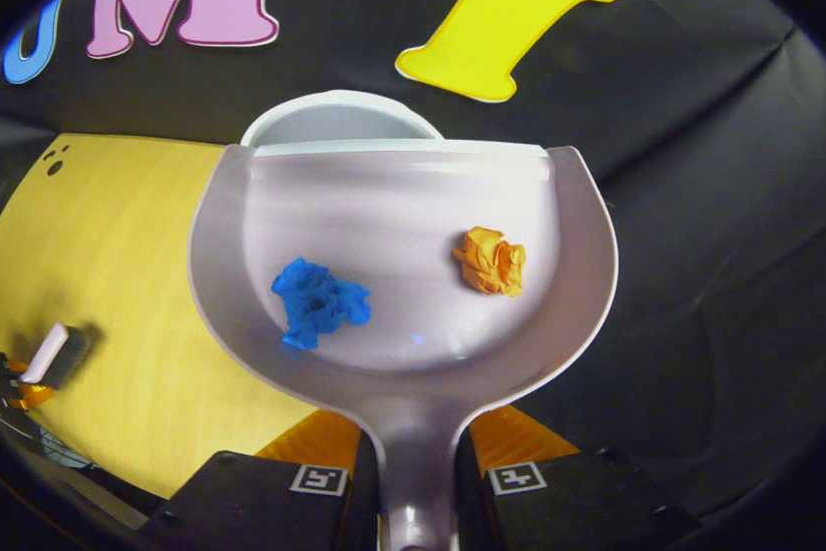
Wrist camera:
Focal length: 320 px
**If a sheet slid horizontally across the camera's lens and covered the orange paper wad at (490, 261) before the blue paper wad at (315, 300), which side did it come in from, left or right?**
right

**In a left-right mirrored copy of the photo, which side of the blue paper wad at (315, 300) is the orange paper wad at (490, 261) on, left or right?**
left

